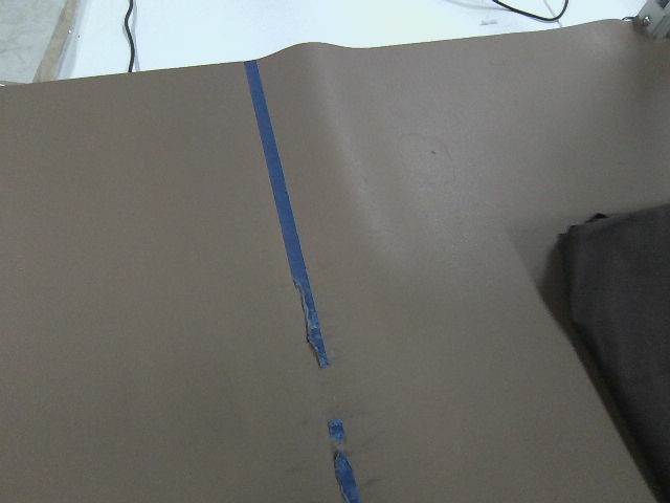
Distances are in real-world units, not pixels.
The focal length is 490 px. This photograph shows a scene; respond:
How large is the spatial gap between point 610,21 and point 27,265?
1.736 feet

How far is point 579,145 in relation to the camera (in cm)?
38.7

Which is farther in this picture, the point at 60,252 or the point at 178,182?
the point at 178,182

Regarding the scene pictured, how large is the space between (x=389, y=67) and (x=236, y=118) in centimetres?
13.8

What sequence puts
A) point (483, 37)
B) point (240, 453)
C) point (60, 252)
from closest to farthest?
1. point (240, 453)
2. point (60, 252)
3. point (483, 37)

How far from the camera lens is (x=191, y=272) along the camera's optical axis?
311 millimetres

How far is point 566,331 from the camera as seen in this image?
314 millimetres

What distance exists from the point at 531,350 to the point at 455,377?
5.3 centimetres

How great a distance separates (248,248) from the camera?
0.321m

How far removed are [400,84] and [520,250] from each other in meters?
0.168

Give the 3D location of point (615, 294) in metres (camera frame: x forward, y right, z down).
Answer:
(0.328, 0.188, 0.027)

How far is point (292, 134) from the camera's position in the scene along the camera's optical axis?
367 mm

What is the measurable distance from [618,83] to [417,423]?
1.136 feet

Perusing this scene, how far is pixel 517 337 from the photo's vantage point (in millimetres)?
309

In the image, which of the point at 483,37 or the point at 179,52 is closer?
the point at 483,37

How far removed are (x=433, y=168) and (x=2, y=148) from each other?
12.15 inches

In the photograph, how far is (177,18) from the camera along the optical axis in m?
0.557

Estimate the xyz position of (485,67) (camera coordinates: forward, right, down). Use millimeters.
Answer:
(417, 128, -160)

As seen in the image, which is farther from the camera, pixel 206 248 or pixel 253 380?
pixel 206 248

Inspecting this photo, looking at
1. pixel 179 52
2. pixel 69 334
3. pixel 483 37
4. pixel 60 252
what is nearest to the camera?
pixel 69 334

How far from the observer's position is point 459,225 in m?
0.343

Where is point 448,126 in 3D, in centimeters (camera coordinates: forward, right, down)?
(38.4, 8.9, -10.1)

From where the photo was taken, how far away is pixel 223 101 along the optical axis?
37.6 cm
